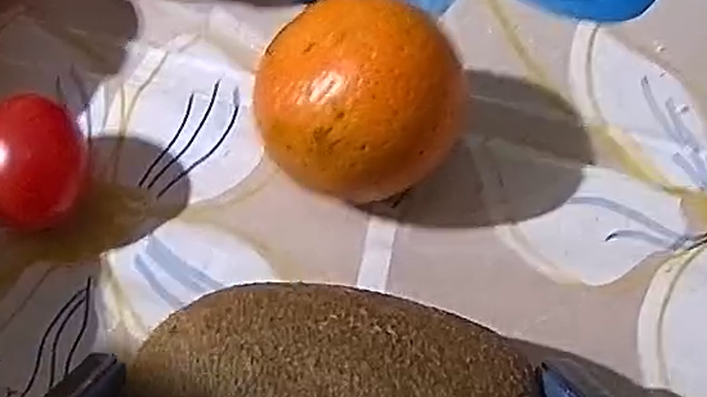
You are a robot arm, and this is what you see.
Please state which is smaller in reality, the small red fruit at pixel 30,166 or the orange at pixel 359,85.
small red fruit
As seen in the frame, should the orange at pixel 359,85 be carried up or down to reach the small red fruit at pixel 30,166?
down
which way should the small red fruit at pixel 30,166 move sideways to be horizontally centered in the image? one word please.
right
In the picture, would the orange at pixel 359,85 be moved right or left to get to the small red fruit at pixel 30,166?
left
